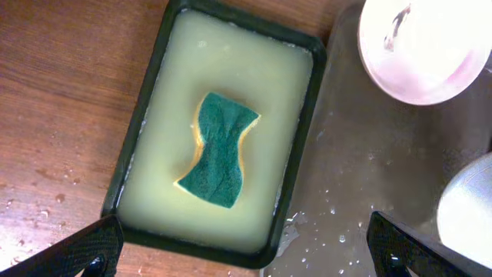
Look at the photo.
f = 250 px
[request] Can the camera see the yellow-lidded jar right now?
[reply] no
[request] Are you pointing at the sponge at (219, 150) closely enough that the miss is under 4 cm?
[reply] no
